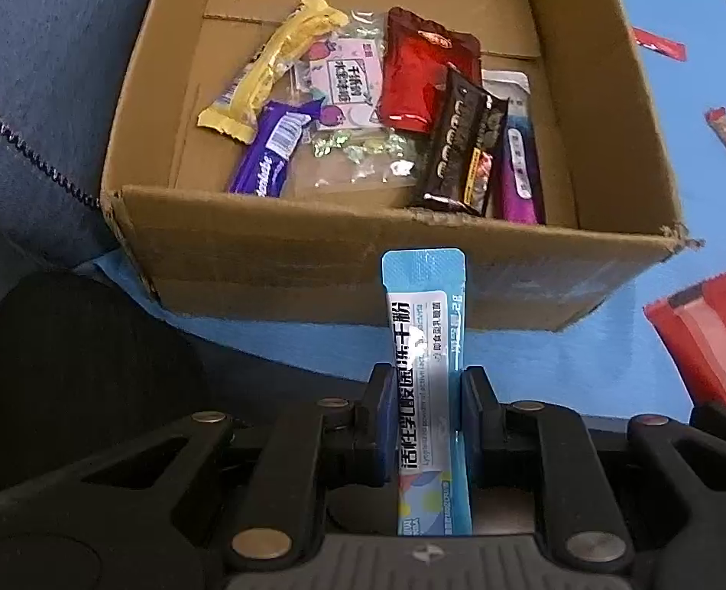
> Compute the norm of the vector from the spot at pixel [636, 121] to the spot at pixel [221, 367]. Measure in centimeters.
About 28.8 cm.
> How far from the camera would you say the spot at pixel [650, 154] is? Measure in centimeters.
About 27.8 cm.
> In terms of distance to the camera, which is greater: the spot at pixel [269, 146] or the spot at pixel [121, 98]?
The spot at pixel [269, 146].
> Depth estimate for the spot at pixel [340, 116], please. Measure in centimeters.
About 34.2 cm.
> What's the camera depth reading for the spot at pixel [86, 8]? Measure in centimeters.
About 25.0 cm.
> distance from camera to the spot at pixel [636, 121]? Measure in centimeters.
About 29.1 cm.
